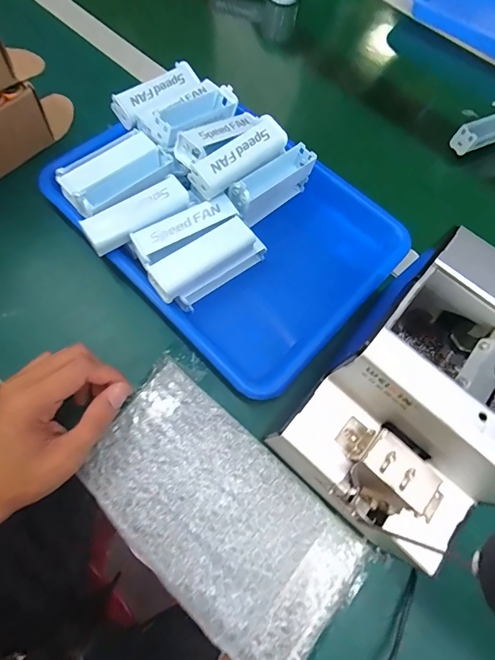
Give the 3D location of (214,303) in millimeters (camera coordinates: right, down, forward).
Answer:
(-35, -29, 377)

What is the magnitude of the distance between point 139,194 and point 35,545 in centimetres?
45.3

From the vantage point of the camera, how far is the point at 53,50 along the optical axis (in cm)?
48.8

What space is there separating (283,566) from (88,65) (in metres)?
0.721

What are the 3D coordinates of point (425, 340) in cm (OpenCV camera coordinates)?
(15.0, 0.7, 32.8)

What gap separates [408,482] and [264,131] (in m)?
0.314

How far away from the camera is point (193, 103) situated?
378 millimetres

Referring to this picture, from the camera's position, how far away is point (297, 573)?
310mm

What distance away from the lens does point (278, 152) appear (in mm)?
365

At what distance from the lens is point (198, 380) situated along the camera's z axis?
0.348 meters

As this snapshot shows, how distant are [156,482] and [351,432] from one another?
0.162 meters

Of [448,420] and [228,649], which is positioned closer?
[448,420]

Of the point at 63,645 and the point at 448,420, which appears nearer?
the point at 448,420

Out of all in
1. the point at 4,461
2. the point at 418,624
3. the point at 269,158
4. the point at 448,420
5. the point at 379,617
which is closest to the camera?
the point at 448,420

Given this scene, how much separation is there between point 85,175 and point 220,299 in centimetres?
18.0

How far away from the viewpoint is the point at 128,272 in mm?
351

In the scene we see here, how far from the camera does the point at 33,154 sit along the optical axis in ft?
1.294

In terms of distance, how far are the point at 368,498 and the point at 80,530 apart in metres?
0.415

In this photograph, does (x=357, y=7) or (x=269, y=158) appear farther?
(x=357, y=7)

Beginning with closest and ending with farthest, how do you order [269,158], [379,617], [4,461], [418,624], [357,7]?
[4,461]
[379,617]
[269,158]
[418,624]
[357,7]

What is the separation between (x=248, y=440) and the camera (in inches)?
13.17

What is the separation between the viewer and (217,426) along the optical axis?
0.335m

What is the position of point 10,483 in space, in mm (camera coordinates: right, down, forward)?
(-170, 108, 269)
